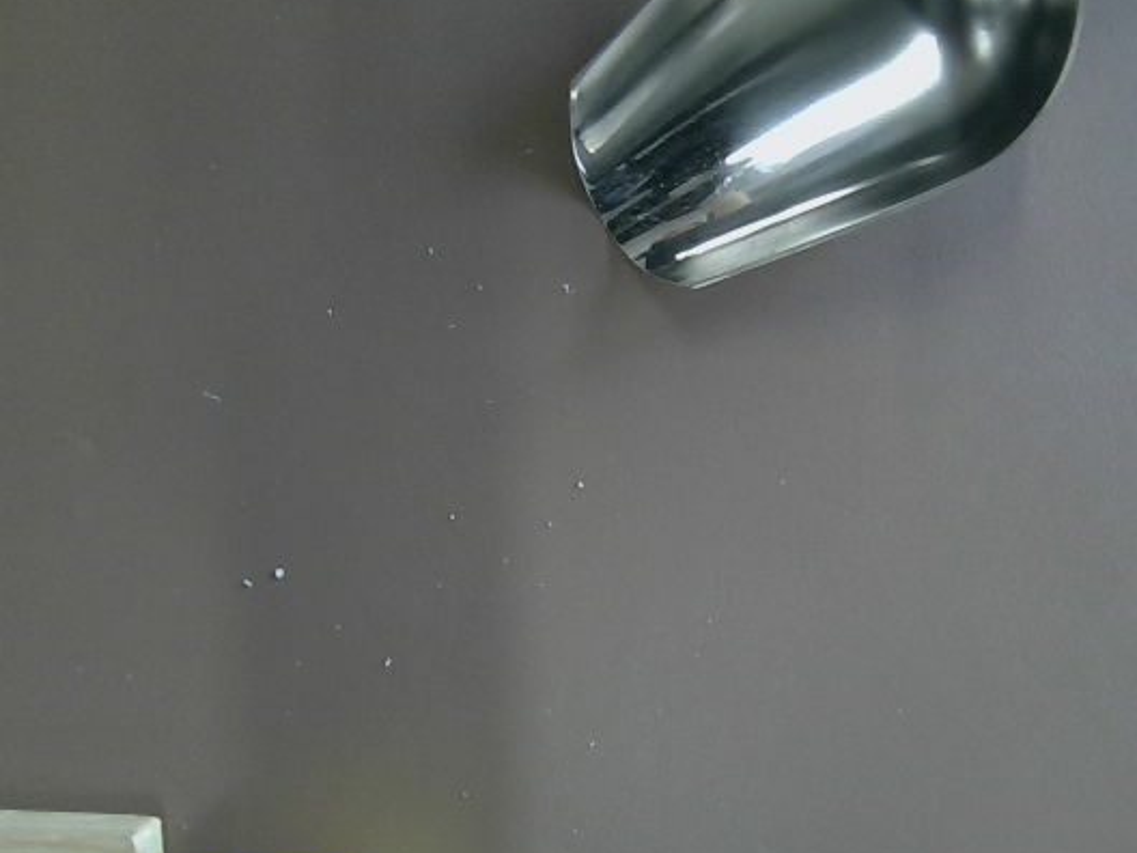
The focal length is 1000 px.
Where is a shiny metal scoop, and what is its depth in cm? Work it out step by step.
Pixel: (787, 95)
Edge pixels: (571, 118), (1032, 118)
Span in pixels = 1032 - 571 = 461 px
True span ~ 13.3 cm
Distance from the camera = focal length * true span / span in pixels = 1000 * 13.3 / 461 = 28.9 cm
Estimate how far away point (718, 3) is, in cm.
28.3
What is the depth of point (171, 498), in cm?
32.6
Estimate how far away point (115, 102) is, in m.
0.311
